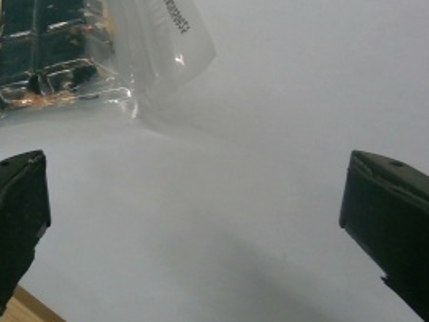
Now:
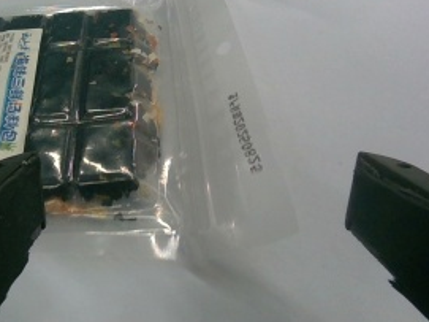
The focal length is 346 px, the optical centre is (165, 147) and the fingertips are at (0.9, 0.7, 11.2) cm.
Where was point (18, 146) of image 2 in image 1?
out of view
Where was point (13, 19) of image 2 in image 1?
out of view
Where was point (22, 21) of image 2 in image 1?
out of view
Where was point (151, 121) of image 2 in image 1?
[103, 28]
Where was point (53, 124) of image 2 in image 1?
[19, 39]
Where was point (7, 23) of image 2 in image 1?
out of view
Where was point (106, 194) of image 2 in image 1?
[71, 80]
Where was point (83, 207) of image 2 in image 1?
[52, 94]
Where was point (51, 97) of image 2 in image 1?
[16, 22]
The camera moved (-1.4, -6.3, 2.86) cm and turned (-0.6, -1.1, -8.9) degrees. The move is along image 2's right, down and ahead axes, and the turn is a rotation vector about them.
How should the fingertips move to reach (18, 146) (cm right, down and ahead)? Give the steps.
Match in image 1: out of view, so can't triangulate
Depth by eye ≈ 15.8 cm
Right of the camera = (x - centre x) × depth / focal length = (18 - 165) × 15.8 / 346 = -6.7 cm
Down from the camera = (y - centre y) × depth / focal length = (146 - 147) × 15.8 / 346 = 0.0 cm
From the fingertips = (right, down, depth) - fingertips = (-6.7, 0.0, 15.8) - (0.9, 0.7, 11.2) = (-7.6, -0.7, 4.6) cm
Between the fingers? no
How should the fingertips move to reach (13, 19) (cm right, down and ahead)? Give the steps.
Match in image 1: out of view, so can't triangulate
Depth by eye ≈ 21.3 cm
Right of the camera = (x - centre x) × depth / focal length = (13 - 165) × 21.3 / 346 = -9.4 cm
Down from the camera = (y - centre y) × depth / focal length = (19 - 147) × 21.3 / 346 = -7.9 cm
From the fingertips = (right, down, depth) - fingertips = (-9.4, -7.9, 21.3) - (0.9, 0.7, 11.2) = (-10.3, -8.6, 10.1) cm
Between the fingers? no
